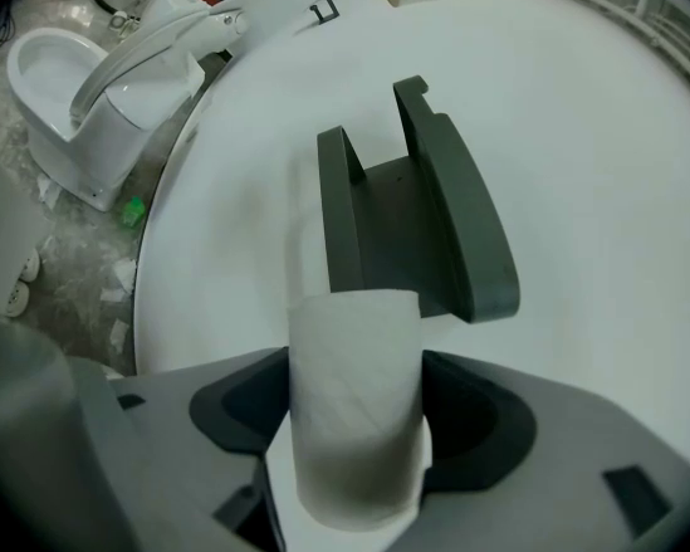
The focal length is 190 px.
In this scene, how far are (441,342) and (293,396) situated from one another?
0.414 ft

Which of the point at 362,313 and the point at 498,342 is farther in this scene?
the point at 498,342

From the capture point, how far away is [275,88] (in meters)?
0.35

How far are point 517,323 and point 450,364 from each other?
0.382 ft

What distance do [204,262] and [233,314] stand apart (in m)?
0.15

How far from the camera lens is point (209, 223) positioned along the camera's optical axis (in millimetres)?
342

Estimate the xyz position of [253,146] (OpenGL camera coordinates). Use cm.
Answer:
(-19.6, 26.6, -32.3)

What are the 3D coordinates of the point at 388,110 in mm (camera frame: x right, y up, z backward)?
(60, 232, -204)

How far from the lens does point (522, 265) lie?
126mm

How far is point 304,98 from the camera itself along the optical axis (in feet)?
0.94

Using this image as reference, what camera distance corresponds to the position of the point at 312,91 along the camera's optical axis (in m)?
0.28

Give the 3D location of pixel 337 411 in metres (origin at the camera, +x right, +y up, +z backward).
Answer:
(-0.003, -0.055, -0.069)

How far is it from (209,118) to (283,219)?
73.5 cm

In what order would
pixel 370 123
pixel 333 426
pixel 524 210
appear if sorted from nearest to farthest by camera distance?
pixel 333 426 < pixel 524 210 < pixel 370 123

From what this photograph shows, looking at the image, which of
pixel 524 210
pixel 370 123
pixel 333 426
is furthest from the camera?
pixel 370 123

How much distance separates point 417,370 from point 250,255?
0.27 meters

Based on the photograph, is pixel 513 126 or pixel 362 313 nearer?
pixel 362 313

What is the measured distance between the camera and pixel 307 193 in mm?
241

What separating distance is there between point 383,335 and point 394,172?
16.9 centimetres

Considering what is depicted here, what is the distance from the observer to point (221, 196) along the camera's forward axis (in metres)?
0.34

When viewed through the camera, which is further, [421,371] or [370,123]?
[370,123]

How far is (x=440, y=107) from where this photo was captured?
17.2cm

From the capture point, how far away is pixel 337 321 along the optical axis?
7.3cm
